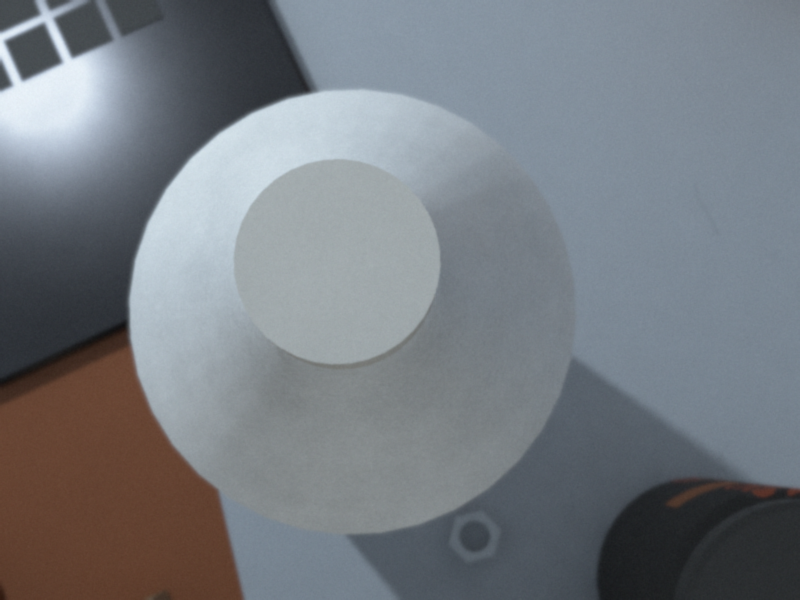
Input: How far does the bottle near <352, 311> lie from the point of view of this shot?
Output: 8.6 inches
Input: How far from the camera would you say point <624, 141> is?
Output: 21.1 inches
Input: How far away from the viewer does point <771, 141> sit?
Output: 21.1 inches
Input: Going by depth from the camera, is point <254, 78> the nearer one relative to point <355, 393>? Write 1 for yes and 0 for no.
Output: 0
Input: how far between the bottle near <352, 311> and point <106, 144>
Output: 12.8 inches
